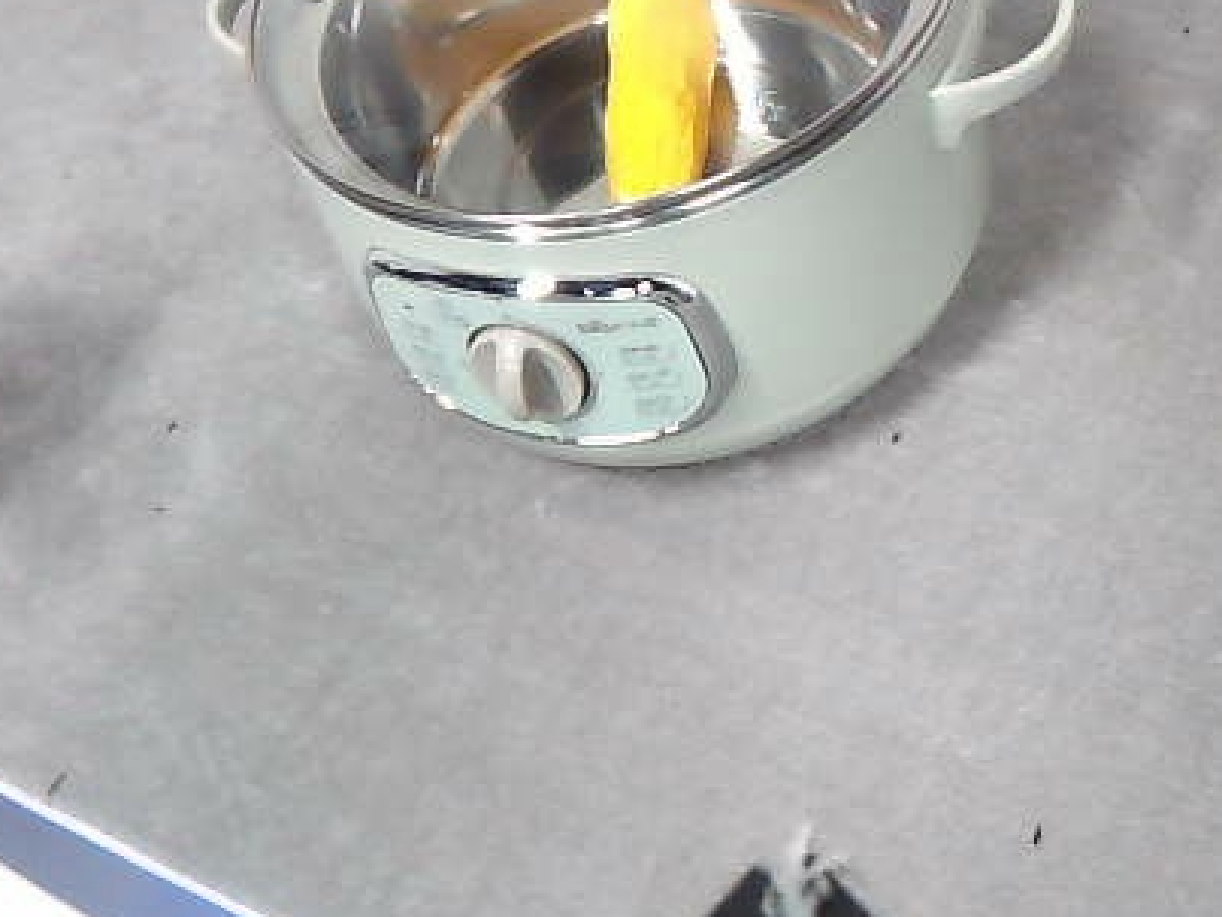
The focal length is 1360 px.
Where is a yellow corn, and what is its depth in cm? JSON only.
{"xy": [660, 1], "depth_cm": 51.8}
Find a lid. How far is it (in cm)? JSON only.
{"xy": [431, 62], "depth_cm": 52.4}
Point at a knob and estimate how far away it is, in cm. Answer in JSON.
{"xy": [524, 367], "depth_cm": 43.5}
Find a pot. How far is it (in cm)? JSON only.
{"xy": [688, 322], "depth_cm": 42.6}
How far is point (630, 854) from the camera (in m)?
0.448
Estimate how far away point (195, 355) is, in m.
0.579
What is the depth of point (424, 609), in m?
0.504
